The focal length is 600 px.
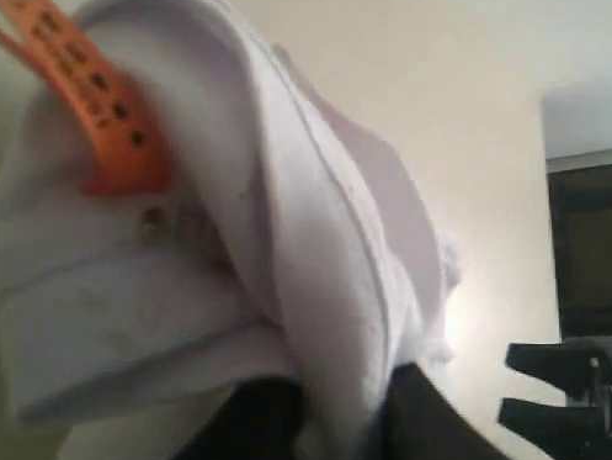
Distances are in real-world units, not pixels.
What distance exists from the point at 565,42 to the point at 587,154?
615mm

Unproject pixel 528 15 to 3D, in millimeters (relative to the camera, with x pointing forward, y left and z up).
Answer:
(759, -283, 272)

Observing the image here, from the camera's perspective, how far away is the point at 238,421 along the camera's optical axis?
3.30 inches

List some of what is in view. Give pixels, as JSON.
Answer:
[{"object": "orange tag", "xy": [83, 91]}, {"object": "white T-shirt", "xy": [304, 252]}]

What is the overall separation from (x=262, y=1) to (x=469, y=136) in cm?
39.5

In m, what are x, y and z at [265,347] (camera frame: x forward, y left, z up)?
(0.107, 0.007, -0.020)

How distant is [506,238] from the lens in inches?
31.56

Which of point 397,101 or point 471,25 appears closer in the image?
point 397,101

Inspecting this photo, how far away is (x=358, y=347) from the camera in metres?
0.093

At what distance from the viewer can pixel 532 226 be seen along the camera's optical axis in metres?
0.925

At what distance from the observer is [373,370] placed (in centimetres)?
9.4

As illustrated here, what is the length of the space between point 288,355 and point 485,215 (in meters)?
0.676

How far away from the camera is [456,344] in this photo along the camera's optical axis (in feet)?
2.024

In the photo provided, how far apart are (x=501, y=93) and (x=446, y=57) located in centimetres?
21.7

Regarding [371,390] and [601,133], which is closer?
[371,390]

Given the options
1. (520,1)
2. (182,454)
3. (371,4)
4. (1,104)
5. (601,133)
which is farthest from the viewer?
(601,133)

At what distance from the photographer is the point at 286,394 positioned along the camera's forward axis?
0.091 meters

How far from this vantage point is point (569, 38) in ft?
2.713
